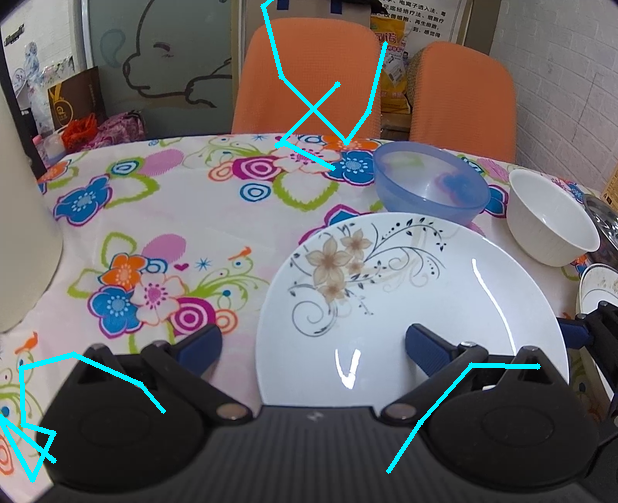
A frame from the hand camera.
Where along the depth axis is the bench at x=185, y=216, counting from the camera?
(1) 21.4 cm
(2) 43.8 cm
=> (1) 21.4 cm
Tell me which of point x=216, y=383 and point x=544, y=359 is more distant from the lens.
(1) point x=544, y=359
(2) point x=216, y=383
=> (2) point x=216, y=383
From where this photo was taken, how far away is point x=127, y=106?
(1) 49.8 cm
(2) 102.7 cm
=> (2) 102.7 cm
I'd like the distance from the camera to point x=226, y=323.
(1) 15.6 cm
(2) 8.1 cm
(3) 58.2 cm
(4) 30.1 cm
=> (1) 15.6 cm
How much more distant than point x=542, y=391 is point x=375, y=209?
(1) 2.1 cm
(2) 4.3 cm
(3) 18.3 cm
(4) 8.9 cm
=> (3) 18.3 cm
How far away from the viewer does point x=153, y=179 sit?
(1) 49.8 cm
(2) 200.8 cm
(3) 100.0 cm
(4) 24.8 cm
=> (4) 24.8 cm
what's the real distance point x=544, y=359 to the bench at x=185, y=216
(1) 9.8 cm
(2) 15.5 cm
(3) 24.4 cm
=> (3) 24.4 cm
